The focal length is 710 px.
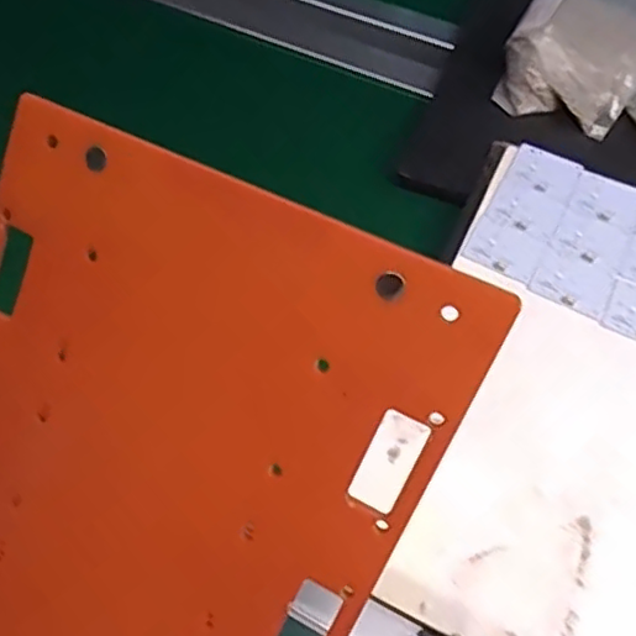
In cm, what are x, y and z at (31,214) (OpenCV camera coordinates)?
(-9.3, -3.4, 22.1)

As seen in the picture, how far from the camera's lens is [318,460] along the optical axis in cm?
21.0

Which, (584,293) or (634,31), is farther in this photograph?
(634,31)

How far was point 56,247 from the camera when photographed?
222 millimetres

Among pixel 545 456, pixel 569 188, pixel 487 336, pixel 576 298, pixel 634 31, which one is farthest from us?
pixel 634 31

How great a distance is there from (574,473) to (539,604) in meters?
0.079

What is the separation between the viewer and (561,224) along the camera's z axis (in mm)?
536

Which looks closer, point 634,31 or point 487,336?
point 487,336

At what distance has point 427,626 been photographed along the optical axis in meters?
0.356

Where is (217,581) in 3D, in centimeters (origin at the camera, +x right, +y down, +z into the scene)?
(-3.3, 8.5, 22.6)

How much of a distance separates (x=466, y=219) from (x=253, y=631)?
14.44 inches

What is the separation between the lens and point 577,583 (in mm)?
383

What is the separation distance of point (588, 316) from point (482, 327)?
12.69 inches

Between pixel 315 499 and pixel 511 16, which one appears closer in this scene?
pixel 315 499

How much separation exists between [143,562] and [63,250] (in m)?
0.109

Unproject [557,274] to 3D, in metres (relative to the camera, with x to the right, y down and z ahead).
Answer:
(0.154, -0.028, 0.505)

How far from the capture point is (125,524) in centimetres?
23.5

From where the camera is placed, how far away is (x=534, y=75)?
61.4cm

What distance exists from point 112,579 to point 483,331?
150 mm

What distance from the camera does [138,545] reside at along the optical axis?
23.4 centimetres

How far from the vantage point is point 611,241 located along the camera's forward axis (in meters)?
0.531

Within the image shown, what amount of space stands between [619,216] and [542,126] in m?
0.107

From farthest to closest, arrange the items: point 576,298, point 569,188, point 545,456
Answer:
1. point 569,188
2. point 576,298
3. point 545,456
